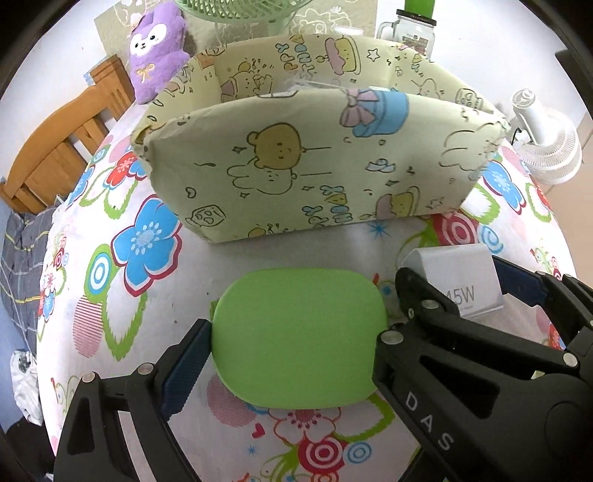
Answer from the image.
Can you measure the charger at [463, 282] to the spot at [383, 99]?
Roughly 9.5cm.
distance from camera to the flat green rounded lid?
Roughly 10.2cm.
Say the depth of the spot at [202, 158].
Roughly 7.6cm.
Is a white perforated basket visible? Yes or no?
No.
